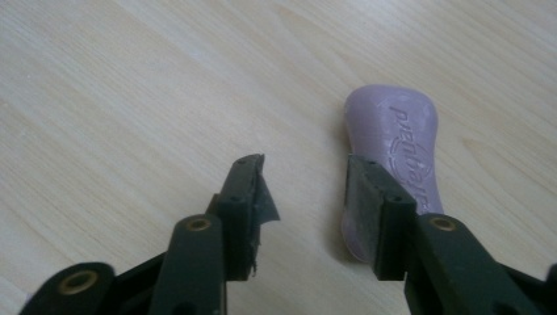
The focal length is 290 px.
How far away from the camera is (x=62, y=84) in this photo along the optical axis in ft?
0.510

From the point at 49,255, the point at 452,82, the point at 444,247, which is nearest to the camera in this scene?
the point at 444,247

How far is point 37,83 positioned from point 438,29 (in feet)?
0.845

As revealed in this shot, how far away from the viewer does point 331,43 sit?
0.618 ft

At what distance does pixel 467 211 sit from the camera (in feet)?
0.568

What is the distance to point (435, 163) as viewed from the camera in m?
0.178

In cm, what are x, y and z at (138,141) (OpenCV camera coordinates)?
(-7.5, -0.9, 15.4)

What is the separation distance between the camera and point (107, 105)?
0.156 metres

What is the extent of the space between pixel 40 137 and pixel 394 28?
22.7cm

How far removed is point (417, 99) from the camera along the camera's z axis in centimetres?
15.2

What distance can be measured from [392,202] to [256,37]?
146mm

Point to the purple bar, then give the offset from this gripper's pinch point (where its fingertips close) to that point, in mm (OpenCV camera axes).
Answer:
(394, 143), offset (49, -13, 30)

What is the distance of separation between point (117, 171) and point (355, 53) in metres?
0.161

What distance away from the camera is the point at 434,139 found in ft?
0.493

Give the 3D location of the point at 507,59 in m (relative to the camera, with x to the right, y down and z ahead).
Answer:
(0.169, -0.072, 0.209)

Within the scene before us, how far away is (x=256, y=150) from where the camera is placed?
163 millimetres

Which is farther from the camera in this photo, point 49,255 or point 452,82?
point 452,82

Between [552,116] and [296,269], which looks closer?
[296,269]
